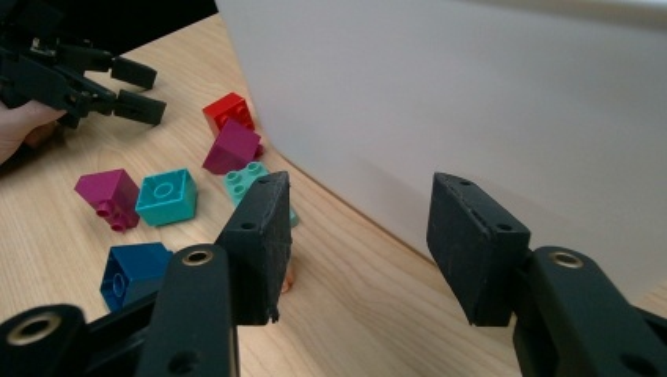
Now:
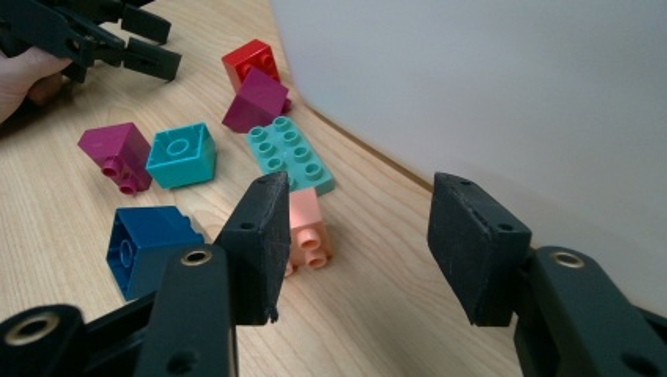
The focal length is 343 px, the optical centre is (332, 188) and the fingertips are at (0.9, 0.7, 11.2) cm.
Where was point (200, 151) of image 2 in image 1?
[183, 194]
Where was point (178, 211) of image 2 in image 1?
[163, 246]
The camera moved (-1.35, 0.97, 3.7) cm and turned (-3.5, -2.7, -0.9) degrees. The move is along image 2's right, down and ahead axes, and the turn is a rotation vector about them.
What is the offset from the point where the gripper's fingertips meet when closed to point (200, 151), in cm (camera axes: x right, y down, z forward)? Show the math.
Match in image 1: (183, 194)
Lens distortion: small
Without the rotation = (183, 194) rotated by (3.5, 2.7, 0.9) degrees = (202, 171)
Shift in y = 171 - 151 = 20 px
Pixels from centre = 171 - 188 = -17 px
Depth = (focal length · move down - pixels from centre · move ahead) / shift = (343 · 0.97 - (-17) · 3.7) / 20 = (332.71 - (-62.9)) / 20 = 395.61 / 20 = 19.8 cm
Right of the camera = (x - centre x) · depth / focal length = (200 - 332) · 19.8 / 343 = -7.6 cm
Down from the camera = (y - centre y) · depth / focal length = (151 - 188) · 19.8 / 343 = -2.1 cm
Offset = (right, down, depth) - fingertips = (-7.6, -2.1, 19.8) - (0.9, 0.7, 11.2) = (-8.5, -2.8, 8.6) cm
Between the fingers? no
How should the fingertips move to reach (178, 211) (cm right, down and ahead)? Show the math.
Match in image 1: (163, 246)
Lens distortion: small, but there's too little parallax to triangulate reliably
Depth by eye ≈ 17.9 cm
Right of the camera = (x - centre x) · depth / focal length = (178 - 332) · 17.9 / 343 = -8.0 cm
Down from the camera = (y - centre y) · depth / focal length = (211 - 188) · 17.9 / 343 = 1.2 cm
Offset = (right, down, depth) - fingertips = (-8.0, 1.2, 17.9) - (0.9, 0.7, 11.2) = (-8.9, 0.5, 6.7) cm
Between the fingers? no
